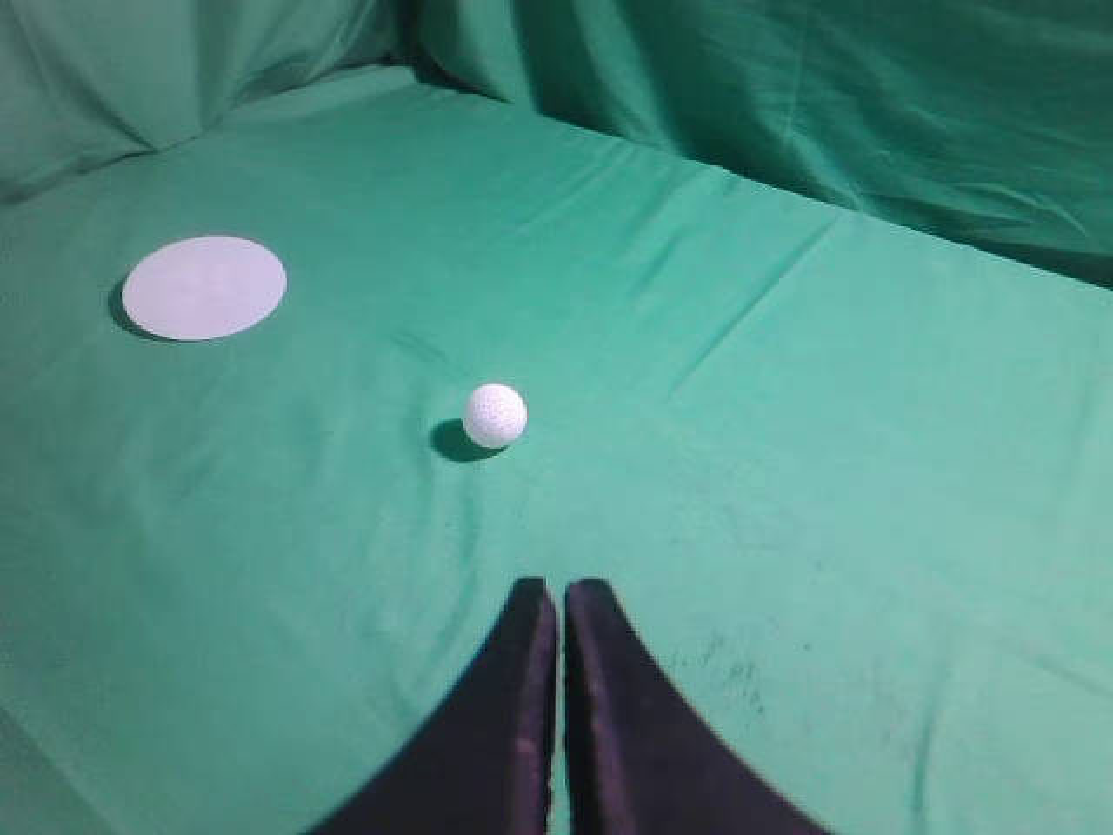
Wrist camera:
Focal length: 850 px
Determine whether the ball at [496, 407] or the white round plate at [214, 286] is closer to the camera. the ball
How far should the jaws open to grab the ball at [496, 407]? 3.9 cm
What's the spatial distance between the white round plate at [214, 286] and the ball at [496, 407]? 29.4 cm
